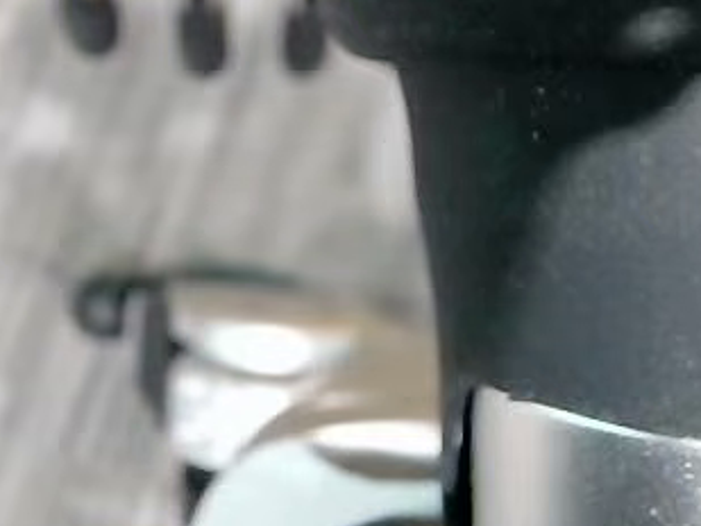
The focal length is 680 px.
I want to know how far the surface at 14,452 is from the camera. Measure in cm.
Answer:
approximately 51.2 centimetres
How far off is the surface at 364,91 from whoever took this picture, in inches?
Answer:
approximately 24.3 inches
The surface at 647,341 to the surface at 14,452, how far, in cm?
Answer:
approximately 54.6 centimetres
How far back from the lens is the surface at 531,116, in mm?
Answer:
approximately 67 millimetres
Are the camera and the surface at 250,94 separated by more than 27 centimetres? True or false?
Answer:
true
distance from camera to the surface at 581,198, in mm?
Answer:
approximately 68 millimetres
